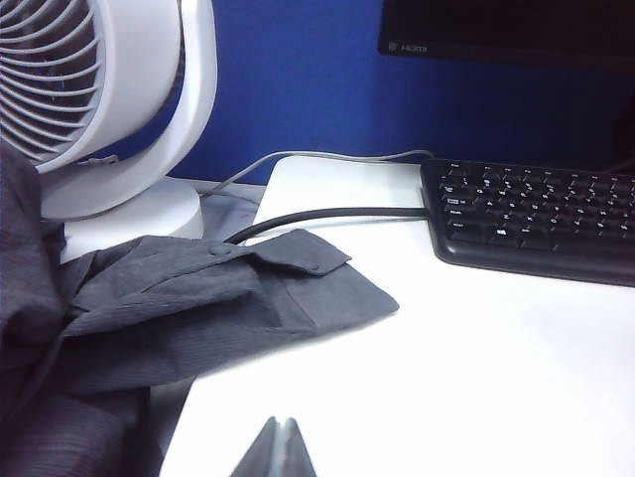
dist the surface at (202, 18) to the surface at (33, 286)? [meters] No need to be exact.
0.24
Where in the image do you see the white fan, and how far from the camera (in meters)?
(99, 90), 0.27 m
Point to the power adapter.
not in the image
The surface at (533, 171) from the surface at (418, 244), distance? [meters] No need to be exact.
0.15
